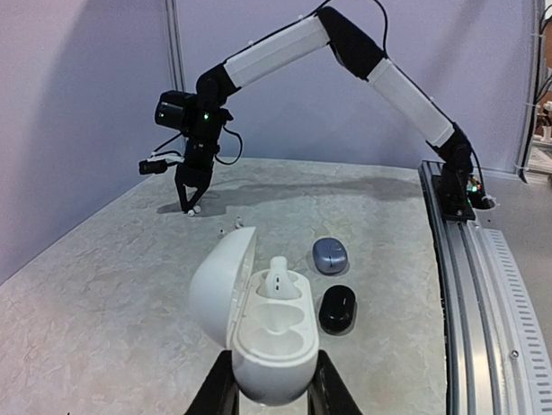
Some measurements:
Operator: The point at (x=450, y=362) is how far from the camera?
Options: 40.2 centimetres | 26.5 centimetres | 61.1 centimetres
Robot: 26.5 centimetres
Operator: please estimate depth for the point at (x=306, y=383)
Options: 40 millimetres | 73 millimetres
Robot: 73 millimetres
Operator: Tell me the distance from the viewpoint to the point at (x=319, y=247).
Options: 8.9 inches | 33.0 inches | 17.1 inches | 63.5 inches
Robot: 17.1 inches
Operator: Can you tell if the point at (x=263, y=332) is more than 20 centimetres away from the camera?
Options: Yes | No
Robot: No
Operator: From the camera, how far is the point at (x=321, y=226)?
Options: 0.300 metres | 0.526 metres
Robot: 0.526 metres
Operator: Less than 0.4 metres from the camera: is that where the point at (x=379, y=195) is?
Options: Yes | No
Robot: No
